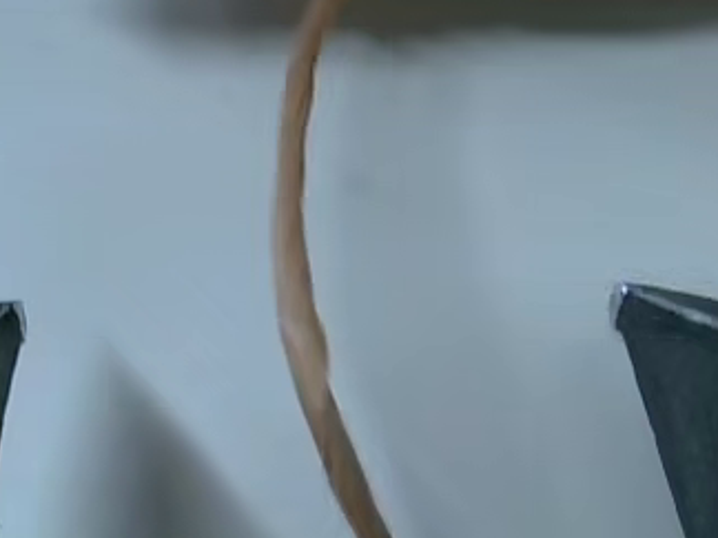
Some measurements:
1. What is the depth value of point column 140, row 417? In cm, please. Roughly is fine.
12
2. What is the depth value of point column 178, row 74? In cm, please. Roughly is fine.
14
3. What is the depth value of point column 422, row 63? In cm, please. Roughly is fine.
14
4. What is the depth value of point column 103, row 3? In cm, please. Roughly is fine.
16
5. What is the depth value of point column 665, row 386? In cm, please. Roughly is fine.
9
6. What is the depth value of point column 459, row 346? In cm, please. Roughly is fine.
11
